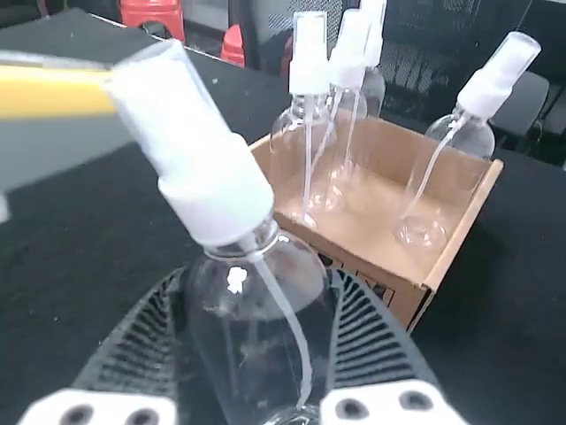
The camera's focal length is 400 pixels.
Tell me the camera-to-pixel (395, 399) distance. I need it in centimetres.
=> 7.9 cm
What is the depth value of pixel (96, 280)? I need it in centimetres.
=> 25.6 cm
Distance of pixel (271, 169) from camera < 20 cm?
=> no
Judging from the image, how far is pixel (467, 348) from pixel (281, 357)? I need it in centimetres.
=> 16.6 cm
